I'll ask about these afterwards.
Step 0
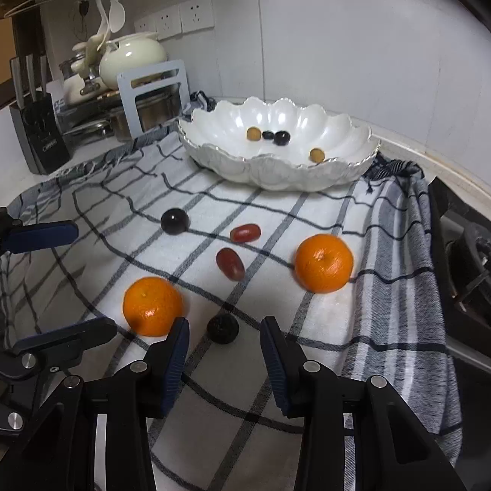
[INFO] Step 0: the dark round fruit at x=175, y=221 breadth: 3 cm.
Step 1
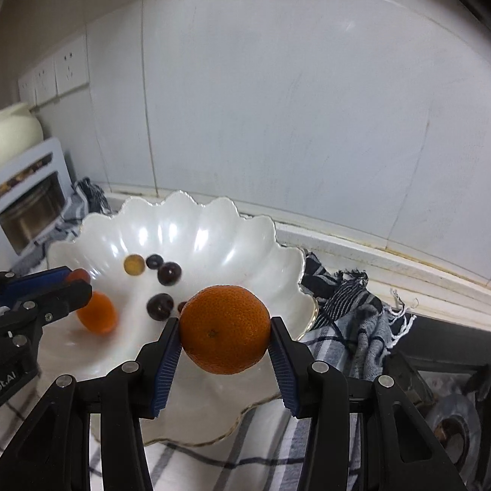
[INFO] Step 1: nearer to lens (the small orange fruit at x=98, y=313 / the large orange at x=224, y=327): The large orange.
